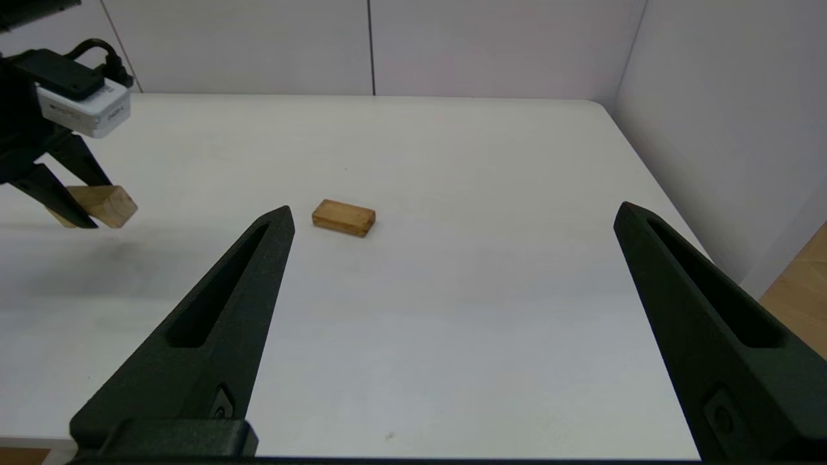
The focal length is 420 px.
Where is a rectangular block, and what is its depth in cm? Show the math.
Location: (344, 217)
Opposite edges: (314, 211), (373, 225)
Size in the image = √((373 - 314)² + (225 - 211)²) = 61 px
True size ≈ 6.0 cm
Depth = focal length · true size / size in the image = 420 · 6.0 / 61 = 41.3 cm
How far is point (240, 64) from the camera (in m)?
0.628
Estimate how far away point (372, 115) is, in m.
0.616
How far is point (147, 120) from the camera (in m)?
0.607
